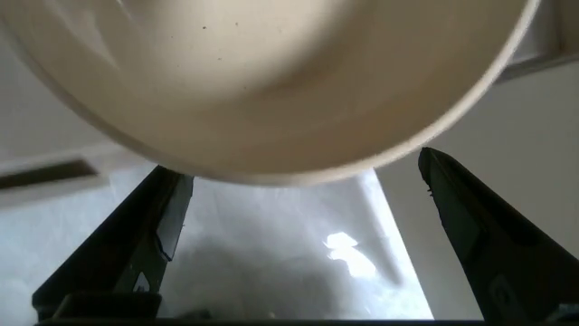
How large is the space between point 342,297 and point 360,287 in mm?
40

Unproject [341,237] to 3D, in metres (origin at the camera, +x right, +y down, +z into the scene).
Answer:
(0.103, 0.147, 0.567)

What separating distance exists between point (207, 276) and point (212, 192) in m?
0.158

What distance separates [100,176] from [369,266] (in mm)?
481

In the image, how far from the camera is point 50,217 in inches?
19.67

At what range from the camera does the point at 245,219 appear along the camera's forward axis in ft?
1.796

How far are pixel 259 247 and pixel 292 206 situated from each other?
0.099m

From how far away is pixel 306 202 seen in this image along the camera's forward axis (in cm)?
55.8

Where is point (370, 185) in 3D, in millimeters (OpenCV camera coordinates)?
(158, 46, 568)

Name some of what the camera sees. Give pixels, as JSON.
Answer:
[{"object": "bowl", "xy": [270, 81]}]

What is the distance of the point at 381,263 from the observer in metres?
0.575

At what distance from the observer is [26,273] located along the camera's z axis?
1.658 ft

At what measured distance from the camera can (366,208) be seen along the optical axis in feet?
1.867

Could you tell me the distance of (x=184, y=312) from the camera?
561 mm

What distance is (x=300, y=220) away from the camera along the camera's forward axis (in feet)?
1.833
